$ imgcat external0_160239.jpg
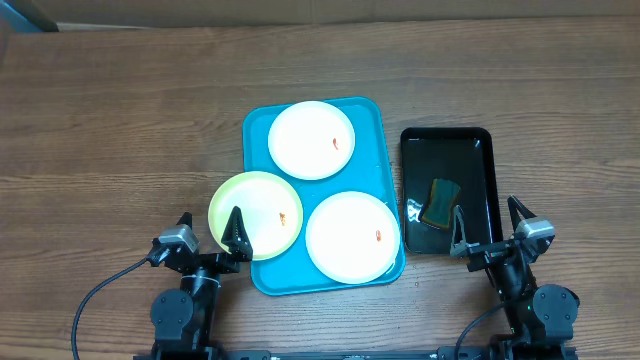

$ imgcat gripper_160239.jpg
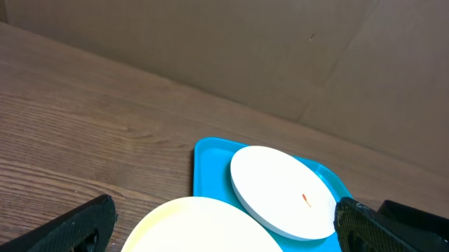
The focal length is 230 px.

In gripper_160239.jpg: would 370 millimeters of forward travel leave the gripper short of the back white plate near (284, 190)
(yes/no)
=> no
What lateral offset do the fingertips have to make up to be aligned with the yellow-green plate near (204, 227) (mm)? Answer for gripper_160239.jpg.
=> It's 23 millimeters left.
